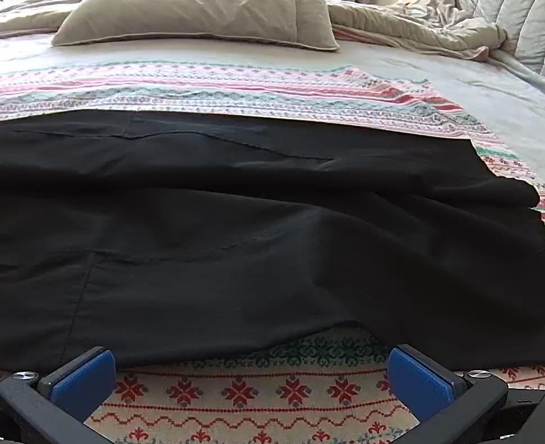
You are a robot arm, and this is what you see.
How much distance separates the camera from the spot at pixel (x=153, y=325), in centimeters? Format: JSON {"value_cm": 22}
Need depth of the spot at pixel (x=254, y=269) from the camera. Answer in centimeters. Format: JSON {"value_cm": 26}
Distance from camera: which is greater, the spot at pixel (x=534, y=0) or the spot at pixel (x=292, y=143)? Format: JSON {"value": "spot at pixel (x=534, y=0)"}
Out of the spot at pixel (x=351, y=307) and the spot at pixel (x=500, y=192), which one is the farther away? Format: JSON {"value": "spot at pixel (x=500, y=192)"}
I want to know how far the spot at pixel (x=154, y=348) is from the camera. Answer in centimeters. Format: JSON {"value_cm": 21}
